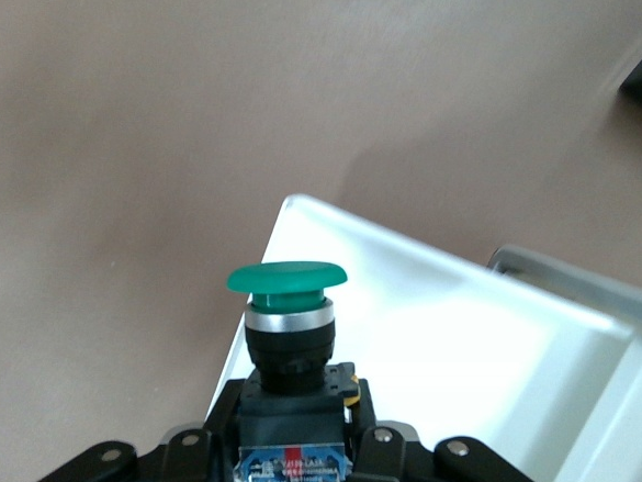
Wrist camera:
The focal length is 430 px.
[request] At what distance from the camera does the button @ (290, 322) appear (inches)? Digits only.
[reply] 5.0
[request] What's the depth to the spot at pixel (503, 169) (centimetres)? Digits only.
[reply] 31.1
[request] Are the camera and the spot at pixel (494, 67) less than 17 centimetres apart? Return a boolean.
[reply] False
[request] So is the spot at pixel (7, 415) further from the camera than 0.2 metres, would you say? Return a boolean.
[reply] True
